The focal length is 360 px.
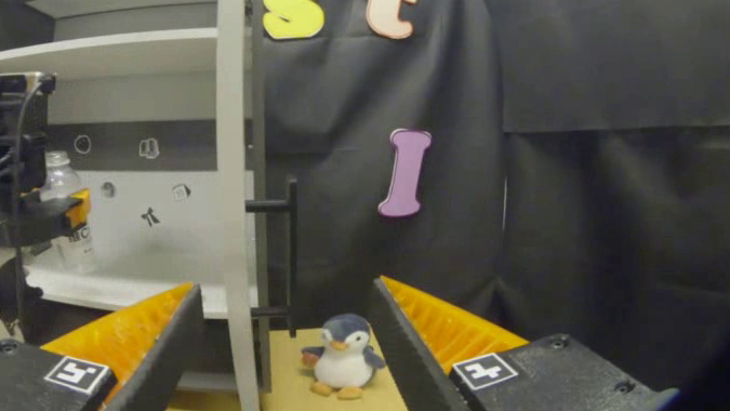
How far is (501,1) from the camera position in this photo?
37.96 inches

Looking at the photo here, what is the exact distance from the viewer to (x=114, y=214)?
61.1 cm

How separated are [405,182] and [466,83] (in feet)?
1.413

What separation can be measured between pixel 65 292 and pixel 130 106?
0.455 metres

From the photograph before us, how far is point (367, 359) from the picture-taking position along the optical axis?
74.2 centimetres

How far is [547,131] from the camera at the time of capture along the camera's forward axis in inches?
38.17

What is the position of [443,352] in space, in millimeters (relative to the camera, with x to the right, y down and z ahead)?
(29, 55, 102)

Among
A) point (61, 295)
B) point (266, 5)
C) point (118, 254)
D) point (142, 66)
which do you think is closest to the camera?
point (61, 295)

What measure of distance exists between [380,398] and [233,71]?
87.6 centimetres

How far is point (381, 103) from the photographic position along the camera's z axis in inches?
40.48

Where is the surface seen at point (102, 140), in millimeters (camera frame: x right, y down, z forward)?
(-550, -141, 563)

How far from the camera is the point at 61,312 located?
532mm

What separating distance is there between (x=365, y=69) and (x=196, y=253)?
0.762m

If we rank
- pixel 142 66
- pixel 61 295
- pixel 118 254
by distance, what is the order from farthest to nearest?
1. pixel 118 254
2. pixel 142 66
3. pixel 61 295

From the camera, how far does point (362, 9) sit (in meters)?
0.954

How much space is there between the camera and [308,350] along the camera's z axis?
790 mm

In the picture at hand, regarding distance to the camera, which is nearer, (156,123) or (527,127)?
(156,123)

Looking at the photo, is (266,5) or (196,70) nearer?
(196,70)

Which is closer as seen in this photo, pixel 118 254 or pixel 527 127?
pixel 118 254

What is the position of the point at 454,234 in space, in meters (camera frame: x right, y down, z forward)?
(0.317, 0.120, 1.179)

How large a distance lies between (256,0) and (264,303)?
49.9 centimetres

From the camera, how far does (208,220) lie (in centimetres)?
67.9

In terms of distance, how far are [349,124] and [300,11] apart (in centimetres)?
44.0
